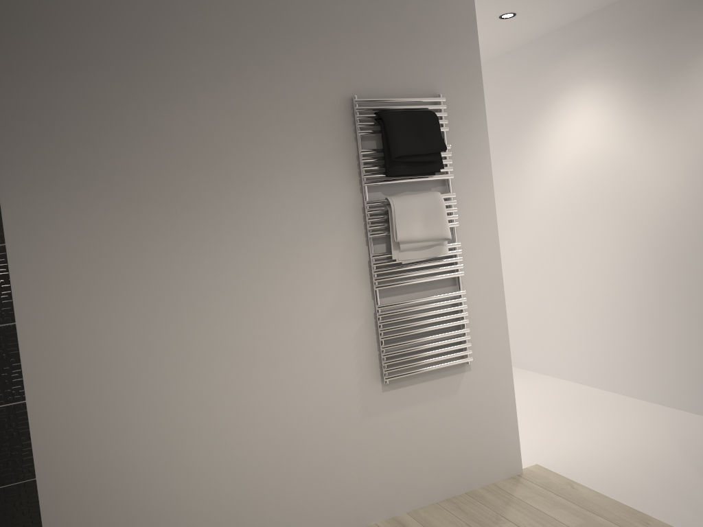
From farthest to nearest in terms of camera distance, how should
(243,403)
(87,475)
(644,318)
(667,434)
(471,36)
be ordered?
(644,318) → (667,434) → (471,36) → (243,403) → (87,475)

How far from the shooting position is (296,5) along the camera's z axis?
2.60 m

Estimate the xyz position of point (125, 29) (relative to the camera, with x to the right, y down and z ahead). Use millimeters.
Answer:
(-858, -816, 2315)

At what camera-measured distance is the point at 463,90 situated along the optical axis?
9.66ft

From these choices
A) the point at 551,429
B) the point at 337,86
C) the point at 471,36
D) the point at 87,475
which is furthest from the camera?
the point at 551,429

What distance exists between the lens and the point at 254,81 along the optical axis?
8.26ft

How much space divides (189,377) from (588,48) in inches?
129

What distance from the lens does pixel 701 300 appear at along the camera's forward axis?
348 cm

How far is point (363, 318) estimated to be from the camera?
2.71m

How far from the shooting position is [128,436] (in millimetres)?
2298

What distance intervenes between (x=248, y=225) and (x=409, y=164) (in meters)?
0.77

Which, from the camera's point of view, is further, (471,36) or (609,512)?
(471,36)

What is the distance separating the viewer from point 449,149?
291 centimetres

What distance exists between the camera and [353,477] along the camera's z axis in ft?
8.78

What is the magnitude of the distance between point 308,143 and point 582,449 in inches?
86.8

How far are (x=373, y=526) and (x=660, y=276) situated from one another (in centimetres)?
231

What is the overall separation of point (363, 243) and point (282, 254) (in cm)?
38

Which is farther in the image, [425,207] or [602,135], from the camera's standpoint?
[602,135]

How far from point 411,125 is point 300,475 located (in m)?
1.58

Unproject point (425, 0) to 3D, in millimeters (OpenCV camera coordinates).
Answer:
(347, -1144, 2862)

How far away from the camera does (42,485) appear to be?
218 centimetres

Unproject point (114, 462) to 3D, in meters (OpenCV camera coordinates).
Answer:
(-0.88, 0.82, 2.28)
